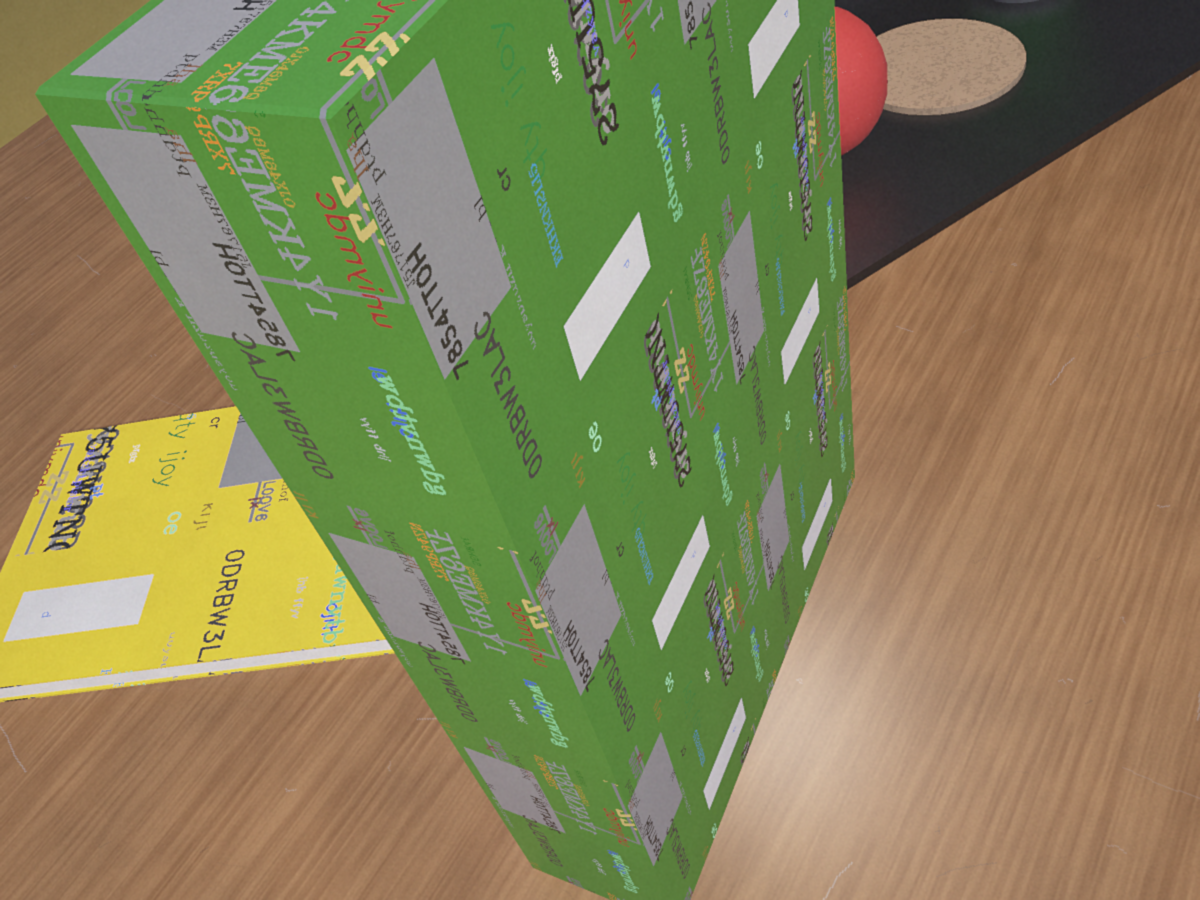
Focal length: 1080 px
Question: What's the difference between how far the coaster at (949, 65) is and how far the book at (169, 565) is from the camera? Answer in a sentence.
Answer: The coaster at (949, 65) is more remote from the camera than the book at (169, 565) by 5.5 in.

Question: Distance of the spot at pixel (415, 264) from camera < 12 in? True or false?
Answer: True

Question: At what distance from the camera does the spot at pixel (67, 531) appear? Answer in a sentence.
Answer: Relative to the camera, the spot at pixel (67, 531) sits at a depth of 19.9 in.

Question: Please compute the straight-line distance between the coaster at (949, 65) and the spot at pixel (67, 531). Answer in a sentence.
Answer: The 3D distance between the coaster at (949, 65) and the spot at pixel (67, 531) comes to 20.9 in.

